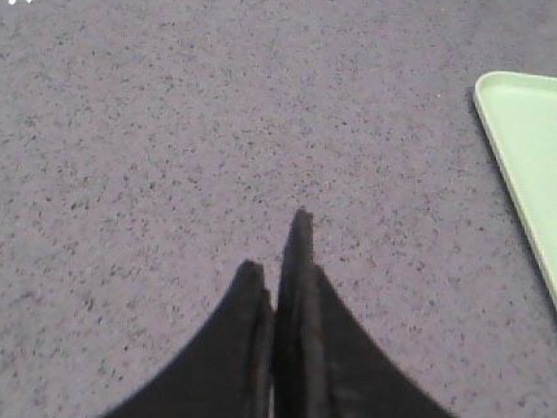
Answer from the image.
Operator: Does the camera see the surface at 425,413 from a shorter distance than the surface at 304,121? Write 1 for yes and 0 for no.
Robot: 1
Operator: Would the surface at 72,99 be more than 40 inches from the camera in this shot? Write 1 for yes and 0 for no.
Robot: 0
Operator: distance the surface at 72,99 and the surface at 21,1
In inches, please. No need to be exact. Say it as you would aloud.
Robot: four inches
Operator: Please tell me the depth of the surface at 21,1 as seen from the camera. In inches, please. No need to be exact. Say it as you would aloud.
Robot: eighteen inches
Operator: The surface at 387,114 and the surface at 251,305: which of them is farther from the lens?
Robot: the surface at 387,114
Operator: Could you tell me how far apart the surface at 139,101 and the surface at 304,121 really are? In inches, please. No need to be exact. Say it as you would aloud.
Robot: four inches
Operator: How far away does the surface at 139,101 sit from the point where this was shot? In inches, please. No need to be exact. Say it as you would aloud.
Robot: sixteen inches
